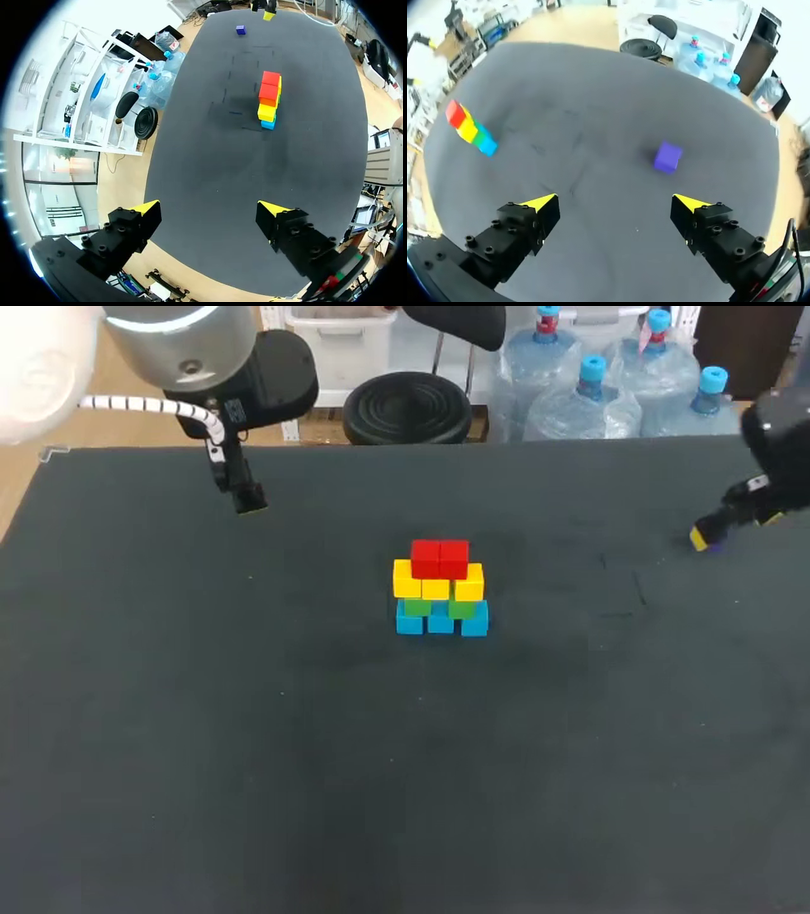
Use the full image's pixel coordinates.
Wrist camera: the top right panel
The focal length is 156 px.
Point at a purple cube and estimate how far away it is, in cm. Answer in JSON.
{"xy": [667, 157], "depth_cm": 19.7}
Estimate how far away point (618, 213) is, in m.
0.20
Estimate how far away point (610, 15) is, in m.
2.06
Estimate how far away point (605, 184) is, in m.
0.21
